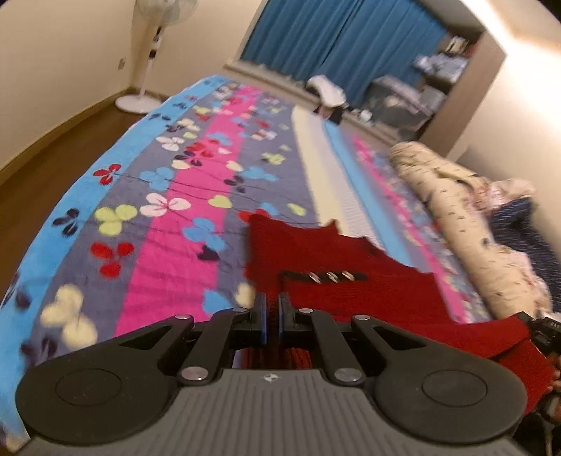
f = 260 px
Query: What's the depth to point (173, 257)?
Result: Roughly 33.3cm.
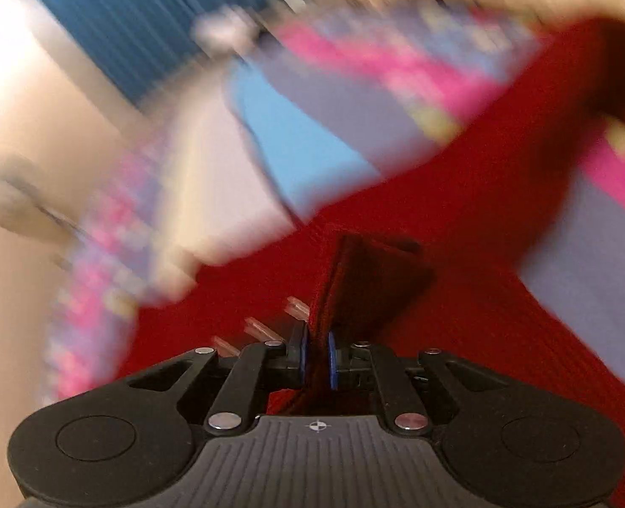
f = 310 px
Query: What's the depth to point (578, 238)?
Result: Roughly 16.1cm.
